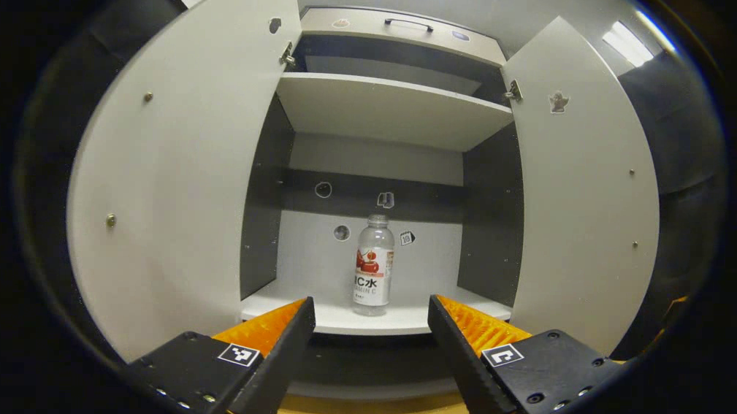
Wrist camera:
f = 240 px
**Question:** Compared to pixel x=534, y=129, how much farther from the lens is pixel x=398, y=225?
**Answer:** 264 millimeters

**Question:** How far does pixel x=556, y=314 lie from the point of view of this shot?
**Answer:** 228 millimeters

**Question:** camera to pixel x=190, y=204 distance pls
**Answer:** 165 millimeters

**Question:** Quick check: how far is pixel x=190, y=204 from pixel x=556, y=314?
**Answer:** 477 millimeters

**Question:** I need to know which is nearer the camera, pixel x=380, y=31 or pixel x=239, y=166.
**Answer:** Pixel x=239, y=166

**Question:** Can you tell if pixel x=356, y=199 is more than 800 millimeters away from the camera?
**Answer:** No

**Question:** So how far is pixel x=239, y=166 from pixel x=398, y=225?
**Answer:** 417 millimeters

